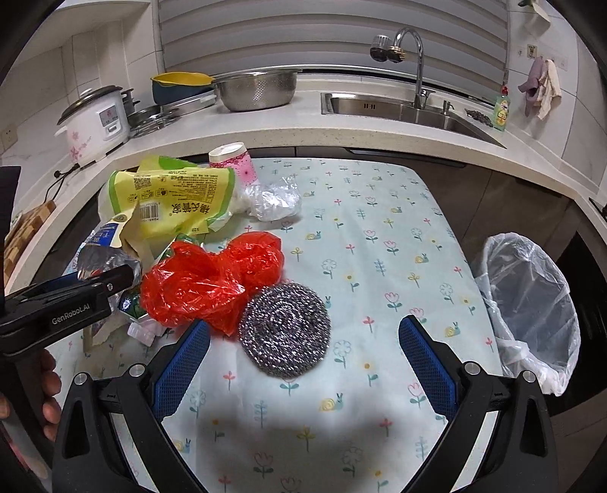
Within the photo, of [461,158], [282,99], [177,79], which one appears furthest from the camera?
[177,79]

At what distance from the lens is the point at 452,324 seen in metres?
0.20

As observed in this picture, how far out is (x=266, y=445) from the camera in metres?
0.14

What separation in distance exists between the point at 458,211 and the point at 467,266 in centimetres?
38.5

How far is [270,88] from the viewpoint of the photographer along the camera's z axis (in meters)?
0.51

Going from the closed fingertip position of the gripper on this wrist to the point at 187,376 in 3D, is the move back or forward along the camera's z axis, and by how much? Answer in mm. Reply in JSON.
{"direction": "back", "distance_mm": 46}

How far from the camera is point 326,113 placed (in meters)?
0.50

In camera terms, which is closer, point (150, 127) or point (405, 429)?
point (405, 429)

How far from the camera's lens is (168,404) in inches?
2.46

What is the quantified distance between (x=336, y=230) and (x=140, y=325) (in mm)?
250

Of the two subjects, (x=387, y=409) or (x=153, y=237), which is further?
(x=153, y=237)

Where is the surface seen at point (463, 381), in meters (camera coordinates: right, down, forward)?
(0.058, 0.046, 0.062)

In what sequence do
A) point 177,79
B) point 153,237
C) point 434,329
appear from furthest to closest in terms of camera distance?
point 177,79, point 153,237, point 434,329

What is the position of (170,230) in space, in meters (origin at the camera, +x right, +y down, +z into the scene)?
(-0.161, -0.029, 0.249)

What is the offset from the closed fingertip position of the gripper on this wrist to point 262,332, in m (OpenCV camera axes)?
(-0.034, 0.023, 0.043)

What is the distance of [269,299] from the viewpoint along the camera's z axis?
18.6 cm

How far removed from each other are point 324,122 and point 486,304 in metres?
0.44

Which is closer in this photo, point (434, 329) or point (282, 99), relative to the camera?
point (434, 329)

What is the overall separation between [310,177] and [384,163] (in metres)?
0.17

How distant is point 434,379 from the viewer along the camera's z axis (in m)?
0.07

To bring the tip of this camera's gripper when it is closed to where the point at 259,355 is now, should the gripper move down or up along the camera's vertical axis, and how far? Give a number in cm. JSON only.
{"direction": "down", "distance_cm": 3.9}

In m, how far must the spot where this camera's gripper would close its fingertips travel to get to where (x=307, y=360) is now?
0.05

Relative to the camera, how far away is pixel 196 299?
0.16 metres

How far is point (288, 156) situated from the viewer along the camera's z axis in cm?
47.2

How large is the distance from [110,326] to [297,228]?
10.65 inches

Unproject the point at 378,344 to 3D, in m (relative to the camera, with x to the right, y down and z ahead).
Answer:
(0.066, 0.080, 0.193)

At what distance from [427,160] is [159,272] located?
524 mm
